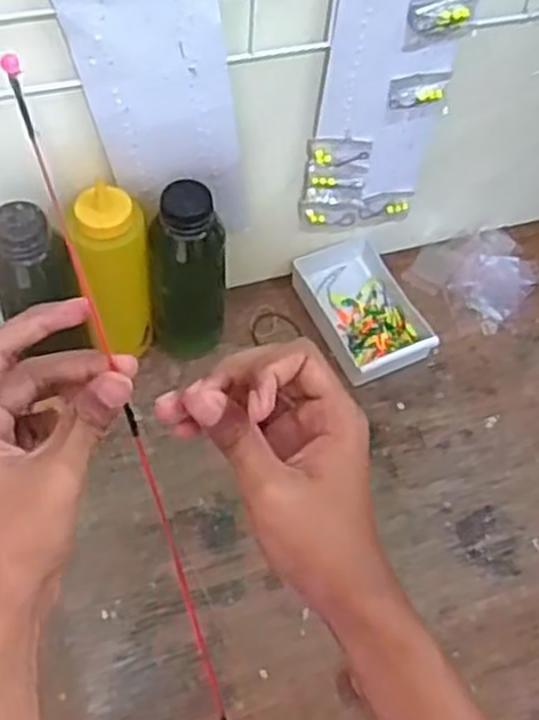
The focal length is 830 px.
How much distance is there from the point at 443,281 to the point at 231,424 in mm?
499

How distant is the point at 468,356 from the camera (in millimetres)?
790

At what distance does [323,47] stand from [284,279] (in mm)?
272

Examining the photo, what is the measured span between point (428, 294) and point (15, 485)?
54.7 centimetres

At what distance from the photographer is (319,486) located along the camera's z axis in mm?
380

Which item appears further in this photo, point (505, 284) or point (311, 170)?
point (505, 284)

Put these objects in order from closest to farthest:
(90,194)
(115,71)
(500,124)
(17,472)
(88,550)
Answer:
(17,472), (115,71), (90,194), (88,550), (500,124)

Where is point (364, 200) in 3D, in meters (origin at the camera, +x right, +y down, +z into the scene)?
(0.084, -0.140, 0.723)

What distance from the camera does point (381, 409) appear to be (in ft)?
2.495

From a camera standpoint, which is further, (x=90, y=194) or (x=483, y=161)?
(x=483, y=161)

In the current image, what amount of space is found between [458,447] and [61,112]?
0.437 metres

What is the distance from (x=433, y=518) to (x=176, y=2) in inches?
17.99

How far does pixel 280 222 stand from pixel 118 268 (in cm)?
16.2

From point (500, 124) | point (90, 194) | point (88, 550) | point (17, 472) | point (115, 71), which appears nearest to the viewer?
point (17, 472)

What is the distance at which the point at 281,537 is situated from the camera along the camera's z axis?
1.238 feet

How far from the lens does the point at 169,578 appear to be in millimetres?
666

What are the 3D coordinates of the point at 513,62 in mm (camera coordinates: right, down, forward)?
(215, -262, 711)

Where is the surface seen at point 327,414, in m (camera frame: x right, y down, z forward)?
(0.027, 0.024, 0.387)

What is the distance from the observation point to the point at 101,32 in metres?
0.508

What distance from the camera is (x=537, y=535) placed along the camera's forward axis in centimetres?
71.0

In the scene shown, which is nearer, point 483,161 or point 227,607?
point 227,607

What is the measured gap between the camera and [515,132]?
31.34 inches

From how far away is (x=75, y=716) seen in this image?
0.626 m
